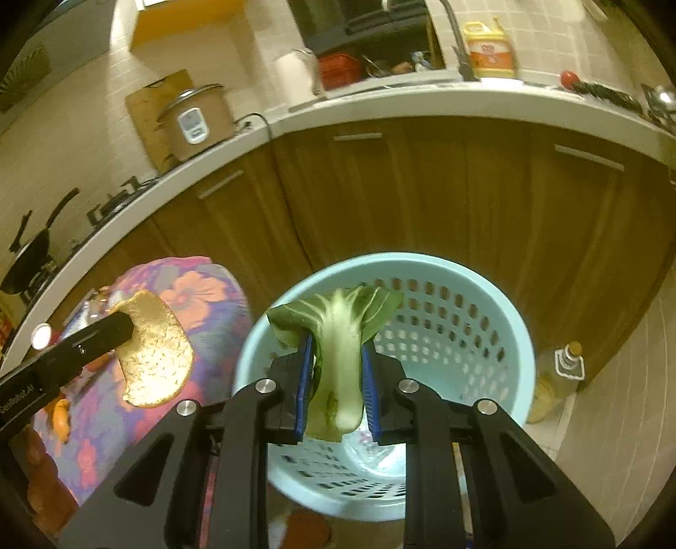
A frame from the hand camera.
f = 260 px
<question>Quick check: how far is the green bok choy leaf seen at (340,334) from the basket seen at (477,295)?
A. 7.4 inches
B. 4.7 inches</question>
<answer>A</answer>
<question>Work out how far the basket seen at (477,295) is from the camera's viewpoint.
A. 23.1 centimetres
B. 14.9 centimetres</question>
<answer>A</answer>
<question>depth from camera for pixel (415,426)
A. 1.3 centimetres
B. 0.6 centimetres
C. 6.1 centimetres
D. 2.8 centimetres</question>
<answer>C</answer>
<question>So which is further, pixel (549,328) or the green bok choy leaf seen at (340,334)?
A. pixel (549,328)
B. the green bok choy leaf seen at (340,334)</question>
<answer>A</answer>
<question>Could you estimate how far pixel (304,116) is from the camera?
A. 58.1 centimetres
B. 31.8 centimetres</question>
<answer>A</answer>
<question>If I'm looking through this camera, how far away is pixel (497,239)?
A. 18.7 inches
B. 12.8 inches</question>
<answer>A</answer>
